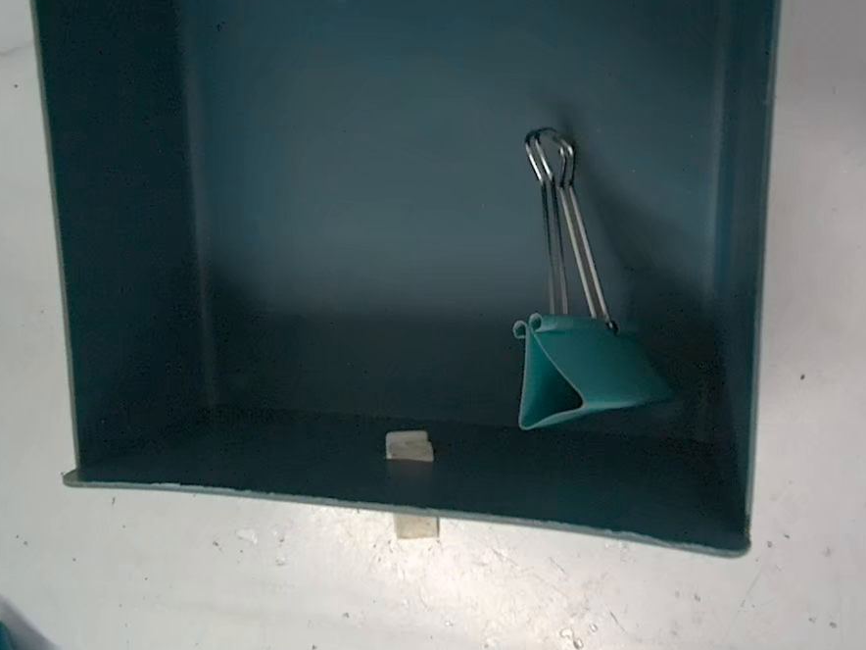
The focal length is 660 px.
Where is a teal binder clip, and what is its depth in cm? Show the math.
Location: (588, 364)
Edges: (534, 131), (596, 413)
Size in the image = √((596 − 534)² + (413 − 131)²) = 289 px
Actual size ≈ 8.6 cm
Depth = focal length × actual size / size in the image = 660 × 8.6 / 289 = 19.6 cm
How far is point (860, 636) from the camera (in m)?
0.211
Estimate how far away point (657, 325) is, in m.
0.209
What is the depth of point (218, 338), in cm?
23.8
